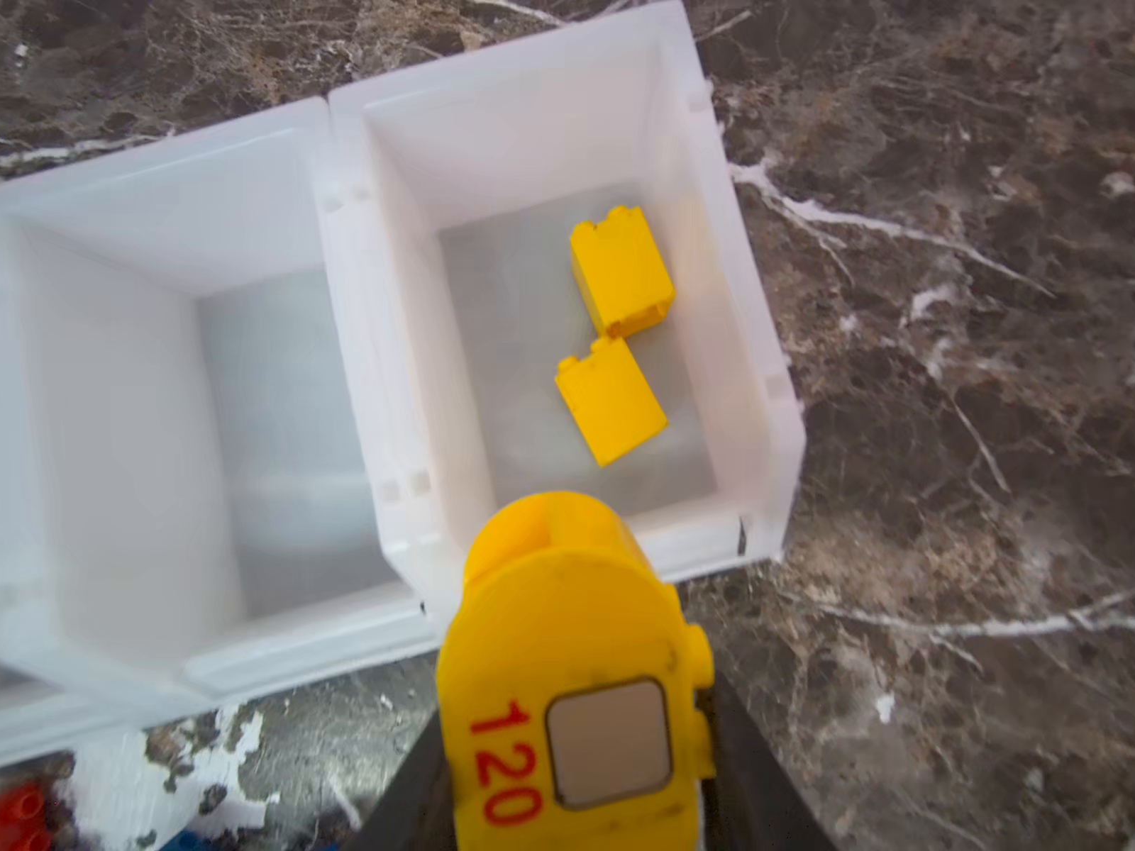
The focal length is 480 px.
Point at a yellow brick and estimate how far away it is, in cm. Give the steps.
Pixel: (604, 388)
Endpoints: (586, 357), (635, 447)
Apparent span = √((635 - 586)² + (447 - 357)²) = 102 px
Actual span ≈ 4.0 cm
Depth = focal length × actual span / apparent span = 480 × 4.0 / 102 = 18.8 cm
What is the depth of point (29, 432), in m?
0.16
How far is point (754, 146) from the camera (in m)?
0.23
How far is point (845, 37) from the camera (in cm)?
24.0
